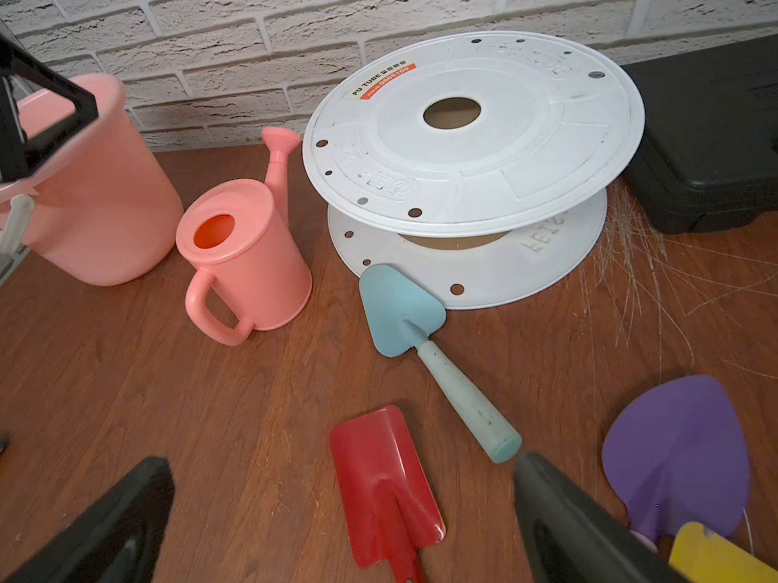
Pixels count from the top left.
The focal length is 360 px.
Does a push to the right in the image carry the white plastic spool seen at (x=513, y=140) away from or toward the pink watering can seen at (x=247, y=257)?
(A) toward
(B) away from
Answer:
(B)
Should a person facing the camera turn right to look at the purple trowel seen at (x=679, y=444)?
(A) no
(B) yes
Answer:
(A)
Suppose the picture is spun 180°: on which side of the pink watering can seen at (x=247, y=257) does the red plastic spade seen at (x=383, y=489) land, right or left?
(A) left
(B) right
Answer:
(A)
To drag a selection box from the center of the white plastic spool seen at (x=513, y=140) to the center of the pink watering can seen at (x=247, y=257) in top-origin pixel coordinates, would the y displacement be negative or positive?
(A) negative
(B) positive
Answer:
(B)
To check whether a tray fits between them, you run a ruler from the yellow trowel seen at (x=729, y=566) toward the red plastic spade seen at (x=383, y=489). Which way in the picture does it point, left or right?
(A) right
(B) left
Answer:
(B)
To swap the yellow trowel seen at (x=729, y=566) and the pale teal trowel seen at (x=400, y=311), which way should someone at the camera slide the yellow trowel seen at (x=729, y=566), right or left?
(A) right
(B) left
Answer:
(B)
